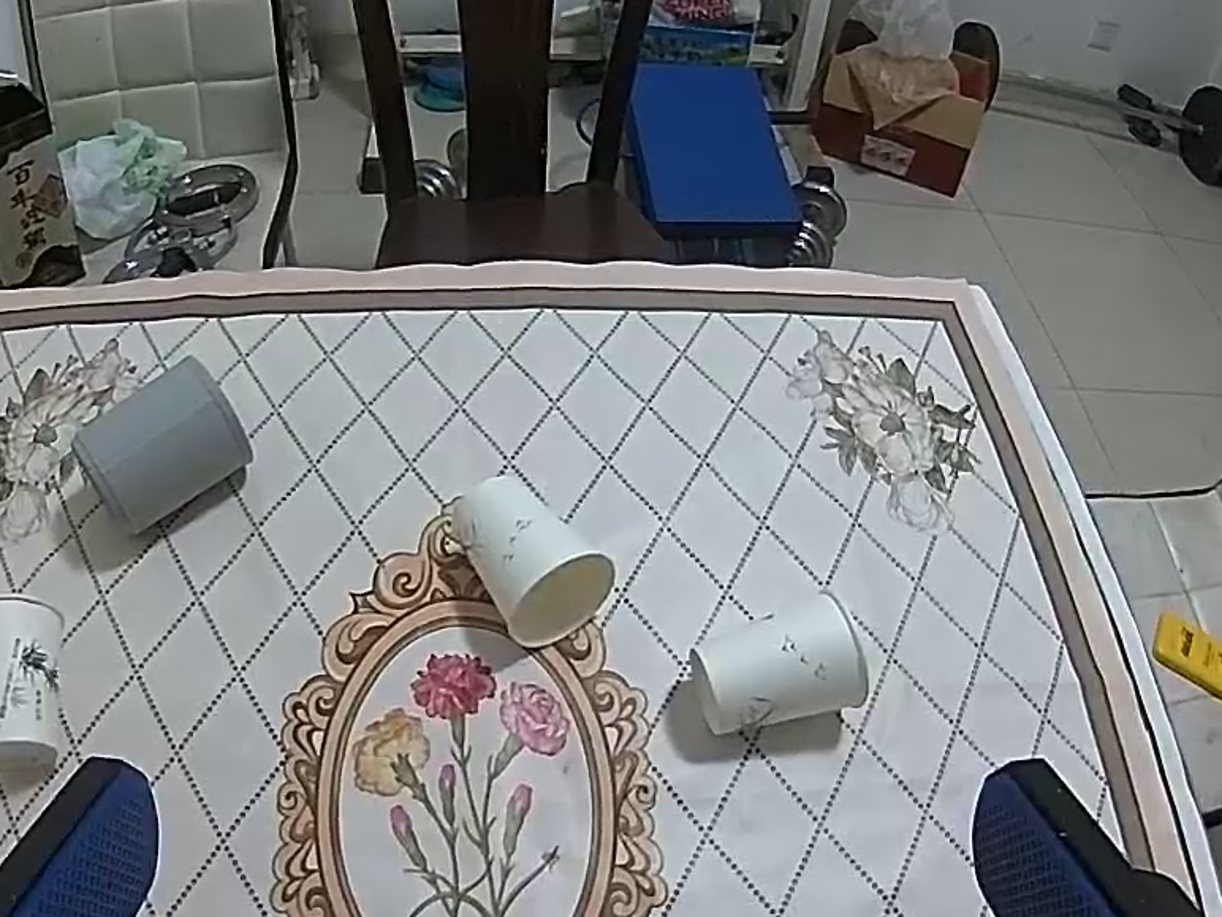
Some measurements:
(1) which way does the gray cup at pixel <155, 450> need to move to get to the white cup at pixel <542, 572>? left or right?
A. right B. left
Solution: A.
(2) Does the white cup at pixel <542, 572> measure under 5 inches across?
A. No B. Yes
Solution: B.
